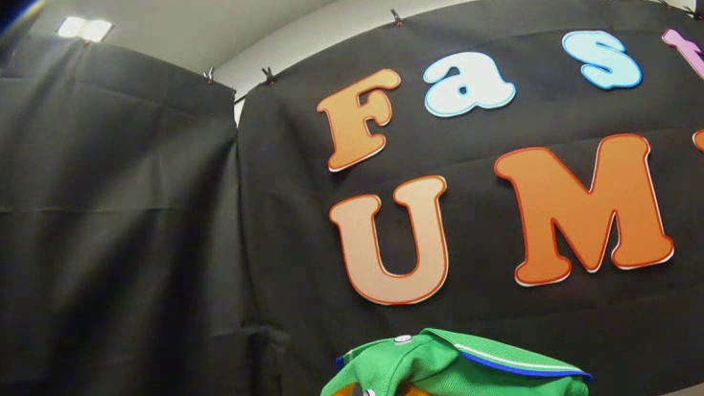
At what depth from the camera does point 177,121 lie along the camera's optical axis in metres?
0.860

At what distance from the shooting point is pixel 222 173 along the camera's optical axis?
0.985 meters

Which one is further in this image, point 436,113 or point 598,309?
point 436,113

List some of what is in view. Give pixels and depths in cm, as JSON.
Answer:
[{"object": "black cloth wall", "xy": [119, 264], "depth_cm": 54.1}]

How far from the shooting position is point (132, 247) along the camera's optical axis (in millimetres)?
588

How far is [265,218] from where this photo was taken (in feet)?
3.183

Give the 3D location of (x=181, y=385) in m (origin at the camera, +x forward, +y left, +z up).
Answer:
(0.536, 0.444, -0.501)

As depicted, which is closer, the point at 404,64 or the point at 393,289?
the point at 393,289

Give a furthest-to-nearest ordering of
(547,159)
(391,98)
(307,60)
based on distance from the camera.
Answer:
(307,60) > (391,98) > (547,159)

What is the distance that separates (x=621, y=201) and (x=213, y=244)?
105.2cm

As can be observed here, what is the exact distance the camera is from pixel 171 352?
0.563m

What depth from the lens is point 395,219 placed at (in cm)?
76.7

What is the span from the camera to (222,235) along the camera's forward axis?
2.830 feet

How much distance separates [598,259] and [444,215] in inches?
14.99

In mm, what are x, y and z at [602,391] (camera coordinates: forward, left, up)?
(363, -553, -457)

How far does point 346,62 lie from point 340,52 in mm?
97

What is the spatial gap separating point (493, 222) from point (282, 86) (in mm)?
1049

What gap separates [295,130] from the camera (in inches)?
42.80
